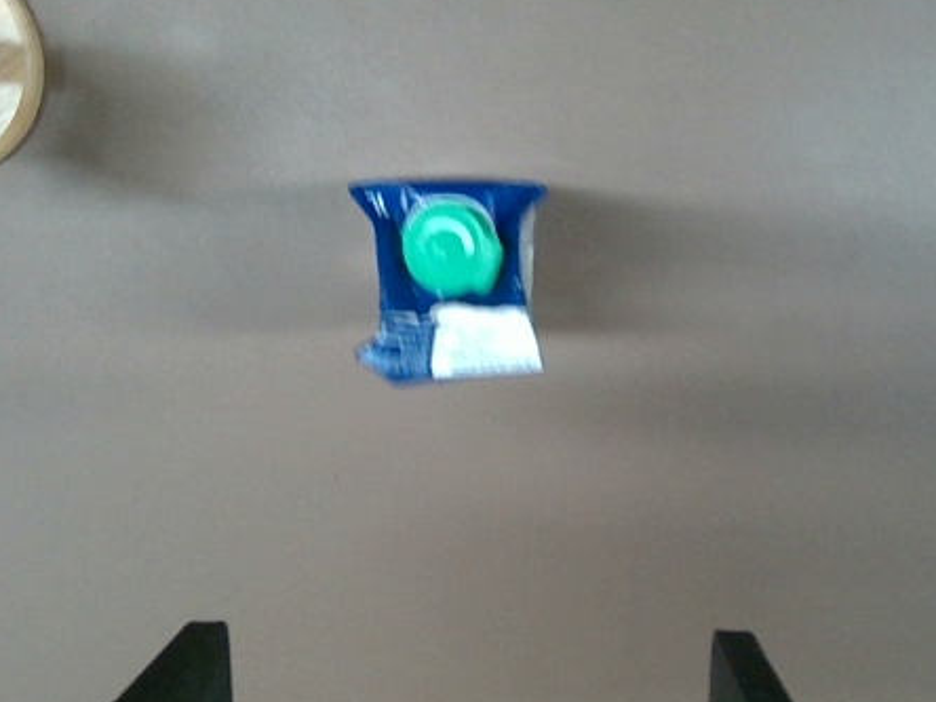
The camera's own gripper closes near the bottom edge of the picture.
How far would the fingers have to move in a straight line to touch the green cap @ (454,249) in cm? Reply in plain English. The distance from the fingertips to the green cap @ (454,249) is 15.6 centimetres.
